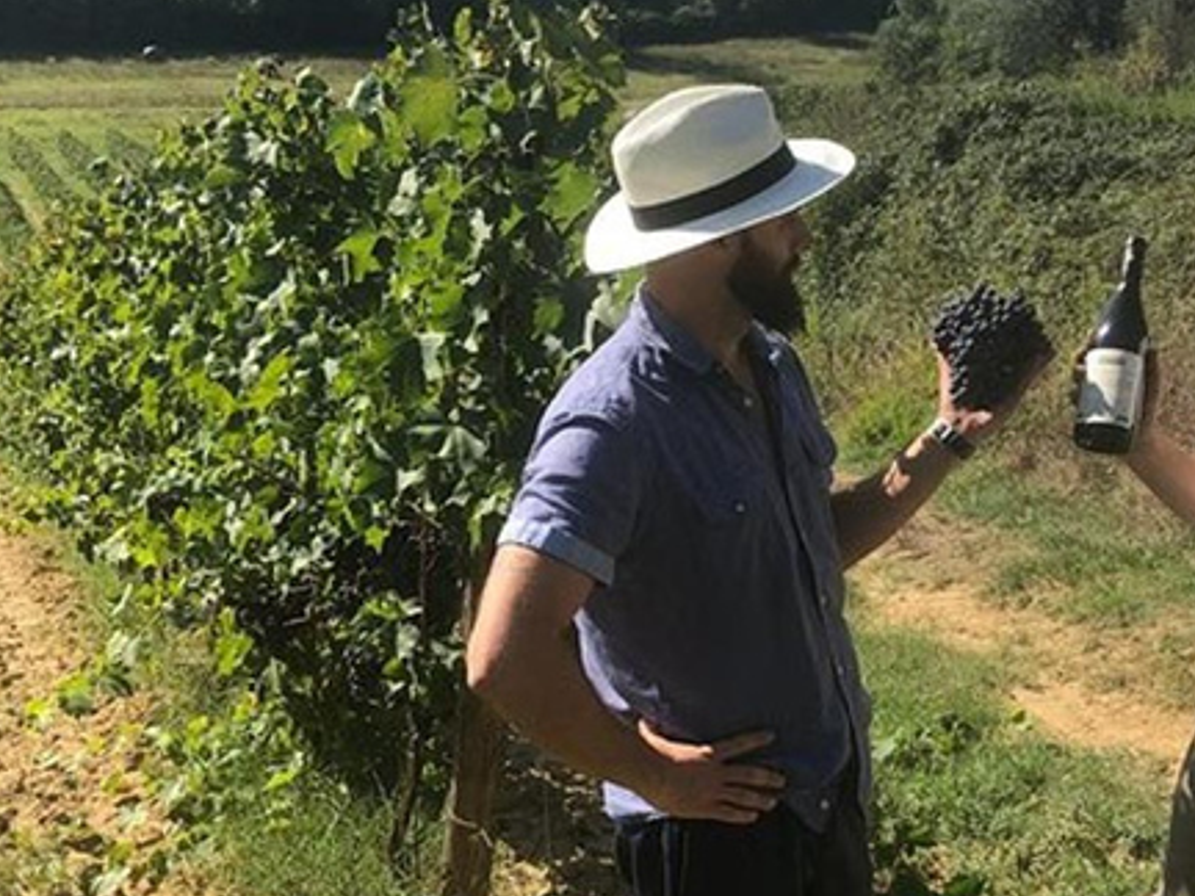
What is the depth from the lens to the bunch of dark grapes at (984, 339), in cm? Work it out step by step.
Edge pixels: (988, 283), (988, 412)
Actual span parallel to the image plane ≈ 23.9 cm
Span in pixels = 412 - 283 = 129 px
Focal length ≈ 1550 px
Depth = focal length × actual span / span in pixels = 1550 × 23.9 / 129 = 287.2 cm
